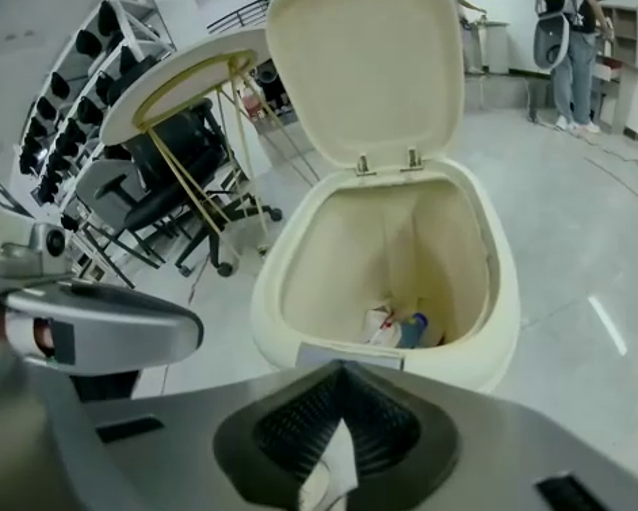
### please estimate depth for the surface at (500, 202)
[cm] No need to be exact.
62 centimeters

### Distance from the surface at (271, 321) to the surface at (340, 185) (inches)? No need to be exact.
8 inches

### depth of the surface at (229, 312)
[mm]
794 millimeters

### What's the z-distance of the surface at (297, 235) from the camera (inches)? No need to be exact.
9 inches

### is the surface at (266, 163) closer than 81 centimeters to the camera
no

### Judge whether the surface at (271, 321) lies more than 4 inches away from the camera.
yes

